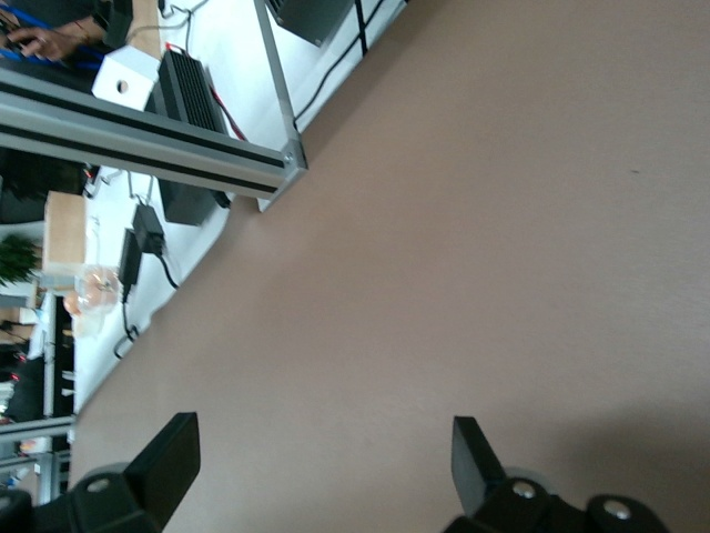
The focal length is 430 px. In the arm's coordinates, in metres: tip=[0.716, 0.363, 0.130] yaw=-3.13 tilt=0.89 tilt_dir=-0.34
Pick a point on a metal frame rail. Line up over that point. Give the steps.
Metal frame rail: at (145, 131)
Going straight down, the gripper lands at: (509, 391)
Gap right in the image: about -0.224 m
Gap up in the image: about 0.200 m
Image right, in the arm's axes = (cos(yaw), sin(yaw)) = (cos(-3.13), sin(-3.13)) = (-1.000, -0.012)
Image up, in the arm's axes = (-sin(yaw), cos(yaw)) = (0.012, -1.000)
Move = gap right * image right + gap up * image up = -0.224 * (-1.000, -0.012) + 0.200 * (0.012, -1.000) = (0.226, -0.197) m
Target = tip + move = (0.716, 0.363) + (0.226, -0.197) = (0.942, 0.166) m
Distance to move = sqrt(0.226^2 + (-0.197)^2) = 0.300 m
Lined up before the move (within 0.02 m)? 0.300 >= 0.02, so no
